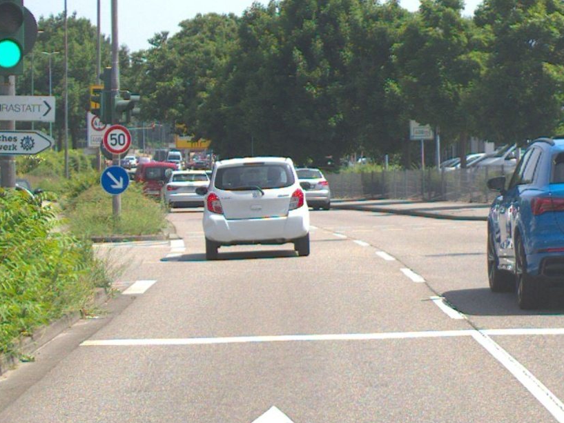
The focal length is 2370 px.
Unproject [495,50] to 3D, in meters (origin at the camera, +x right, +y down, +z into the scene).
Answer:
(7.12, -5.36, 78.92)

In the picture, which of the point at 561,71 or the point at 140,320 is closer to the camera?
the point at 140,320

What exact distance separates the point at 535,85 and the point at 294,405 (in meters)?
52.9

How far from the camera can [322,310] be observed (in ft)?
74.2

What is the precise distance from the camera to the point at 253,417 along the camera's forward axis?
1356 centimetres

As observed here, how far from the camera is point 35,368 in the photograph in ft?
56.3

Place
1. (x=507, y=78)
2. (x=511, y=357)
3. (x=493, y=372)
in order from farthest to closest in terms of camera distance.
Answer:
(x=507, y=78)
(x=511, y=357)
(x=493, y=372)

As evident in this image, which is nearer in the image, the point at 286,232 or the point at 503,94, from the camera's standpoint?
the point at 286,232

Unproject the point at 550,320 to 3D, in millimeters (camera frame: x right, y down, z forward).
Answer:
(2313, 935, 20404)

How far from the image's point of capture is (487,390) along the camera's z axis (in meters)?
14.8

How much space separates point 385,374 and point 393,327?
407 cm

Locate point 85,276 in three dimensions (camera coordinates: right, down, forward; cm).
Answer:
(-178, 58, 2136)

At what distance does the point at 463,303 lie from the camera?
22840 mm

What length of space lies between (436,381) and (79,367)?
2.97 meters

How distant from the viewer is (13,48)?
24.1 meters

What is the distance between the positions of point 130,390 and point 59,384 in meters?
0.84

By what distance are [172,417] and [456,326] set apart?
681 centimetres

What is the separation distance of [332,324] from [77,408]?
6680 millimetres

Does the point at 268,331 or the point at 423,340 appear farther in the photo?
the point at 268,331

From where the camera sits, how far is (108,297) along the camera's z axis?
22865 millimetres

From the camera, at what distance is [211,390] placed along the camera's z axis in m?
15.3

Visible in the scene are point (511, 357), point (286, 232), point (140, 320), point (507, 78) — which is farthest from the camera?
point (507, 78)

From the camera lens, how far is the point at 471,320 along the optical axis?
20.7 m
